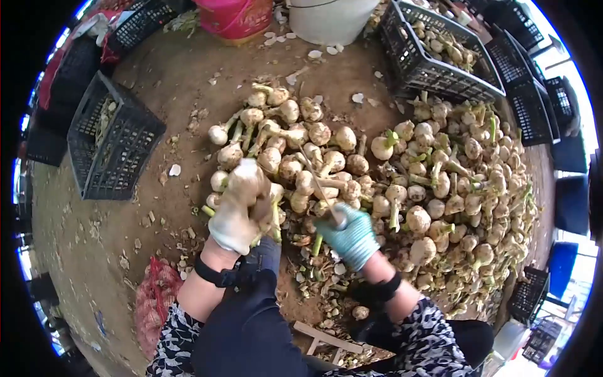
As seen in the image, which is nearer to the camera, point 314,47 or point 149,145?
point 149,145

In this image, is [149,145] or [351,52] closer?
[149,145]

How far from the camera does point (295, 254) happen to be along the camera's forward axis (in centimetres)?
49.9

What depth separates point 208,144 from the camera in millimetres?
492

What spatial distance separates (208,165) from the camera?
0.50m

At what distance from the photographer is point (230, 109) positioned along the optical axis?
19.67 inches

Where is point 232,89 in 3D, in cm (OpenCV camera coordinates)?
(-23.5, -33.0, 49.1)

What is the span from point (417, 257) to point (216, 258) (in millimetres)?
428

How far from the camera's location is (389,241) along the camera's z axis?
48.9 cm

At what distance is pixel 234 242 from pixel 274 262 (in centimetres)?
26.1

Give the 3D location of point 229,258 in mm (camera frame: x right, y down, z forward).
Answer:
(-115, 87, 251)

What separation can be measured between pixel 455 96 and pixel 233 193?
767 mm

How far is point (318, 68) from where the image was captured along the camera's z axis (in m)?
0.51

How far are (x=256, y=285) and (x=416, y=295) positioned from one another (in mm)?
273

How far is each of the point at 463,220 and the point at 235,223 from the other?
0.57 metres

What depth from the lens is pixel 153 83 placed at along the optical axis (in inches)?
17.31

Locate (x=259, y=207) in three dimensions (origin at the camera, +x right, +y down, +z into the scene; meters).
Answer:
(-0.072, 0.015, 0.273)

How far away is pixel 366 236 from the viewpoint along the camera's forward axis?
28.7cm

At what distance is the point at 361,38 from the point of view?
51.7cm

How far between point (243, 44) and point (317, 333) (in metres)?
0.99

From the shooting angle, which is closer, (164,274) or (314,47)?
(164,274)
